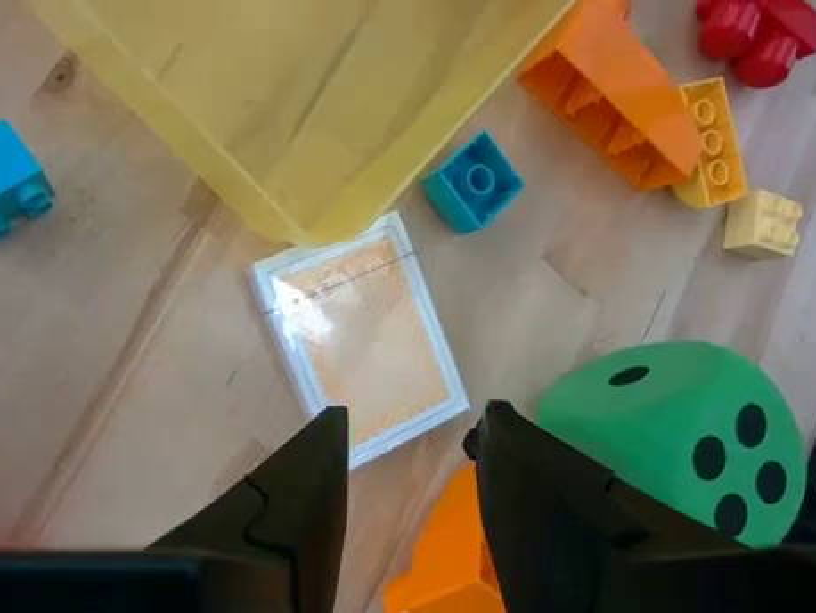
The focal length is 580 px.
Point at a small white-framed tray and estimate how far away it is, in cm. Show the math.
Position in the image: (359, 339)
Edge pixels: (287, 373), (437, 315)
Size in pixels = √((437 − 287)² + (373 − 315)²) = 161 px
True size ≈ 6.7 cm
Distance from the camera = focal length × true size ÷ size in pixels = 580 × 6.7 ÷ 161 = 24.1 cm
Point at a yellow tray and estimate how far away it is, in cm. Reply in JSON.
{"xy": [303, 89], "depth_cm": 24.2}
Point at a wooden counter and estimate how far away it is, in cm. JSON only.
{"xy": [0, 392], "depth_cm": 20.2}
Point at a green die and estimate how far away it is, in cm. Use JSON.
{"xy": [676, 437], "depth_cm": 21.0}
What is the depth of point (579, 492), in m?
0.070
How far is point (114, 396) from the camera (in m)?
0.215
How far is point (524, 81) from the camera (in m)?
0.278
